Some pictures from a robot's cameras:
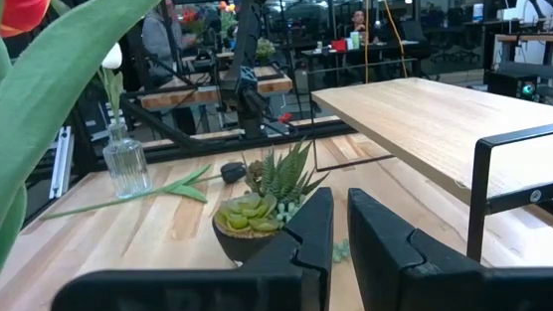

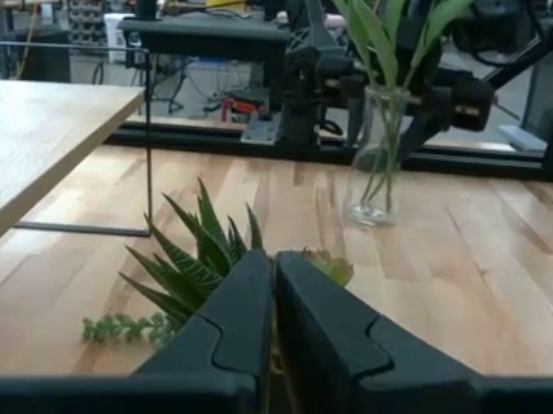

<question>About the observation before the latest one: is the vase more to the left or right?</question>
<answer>left</answer>
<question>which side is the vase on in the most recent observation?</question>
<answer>right</answer>
